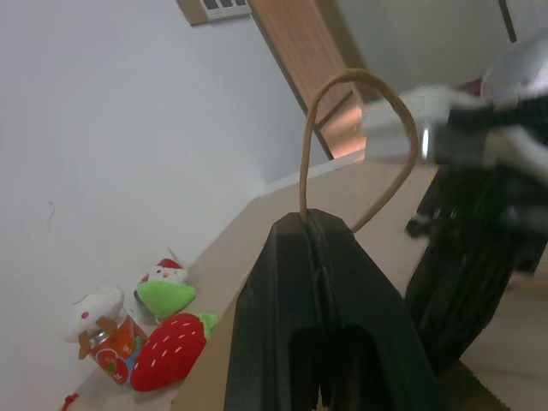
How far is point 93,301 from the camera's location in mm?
438

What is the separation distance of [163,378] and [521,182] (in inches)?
16.05

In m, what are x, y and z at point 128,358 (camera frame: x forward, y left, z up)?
(0.437, 0.187, -0.197)

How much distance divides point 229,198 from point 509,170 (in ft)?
2.597

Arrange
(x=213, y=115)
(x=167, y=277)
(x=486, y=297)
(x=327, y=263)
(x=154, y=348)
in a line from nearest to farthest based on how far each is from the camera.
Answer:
(x=327, y=263), (x=486, y=297), (x=154, y=348), (x=167, y=277), (x=213, y=115)

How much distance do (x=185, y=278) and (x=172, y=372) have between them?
0.222m

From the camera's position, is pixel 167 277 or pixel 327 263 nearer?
pixel 327 263

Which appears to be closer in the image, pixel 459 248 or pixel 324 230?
pixel 324 230

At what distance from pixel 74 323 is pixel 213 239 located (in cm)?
41.7

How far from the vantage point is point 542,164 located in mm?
121

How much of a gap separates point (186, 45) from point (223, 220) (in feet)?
1.596

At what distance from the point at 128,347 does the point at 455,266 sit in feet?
1.408

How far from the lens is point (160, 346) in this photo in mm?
404

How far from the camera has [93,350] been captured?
16.83 inches

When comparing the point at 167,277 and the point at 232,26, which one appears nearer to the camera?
the point at 167,277

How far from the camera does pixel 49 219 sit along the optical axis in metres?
0.576

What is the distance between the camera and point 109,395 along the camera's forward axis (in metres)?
0.468

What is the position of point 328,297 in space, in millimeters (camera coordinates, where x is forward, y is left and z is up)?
(62, -10, -17)

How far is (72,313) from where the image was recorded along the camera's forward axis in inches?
17.10

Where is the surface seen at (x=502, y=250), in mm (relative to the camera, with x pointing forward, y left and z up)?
(136, -93, -18)

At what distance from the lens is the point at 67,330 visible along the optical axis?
43.0 centimetres

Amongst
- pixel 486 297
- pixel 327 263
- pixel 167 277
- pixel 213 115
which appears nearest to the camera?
pixel 327 263

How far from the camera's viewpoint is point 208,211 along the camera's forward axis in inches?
32.72
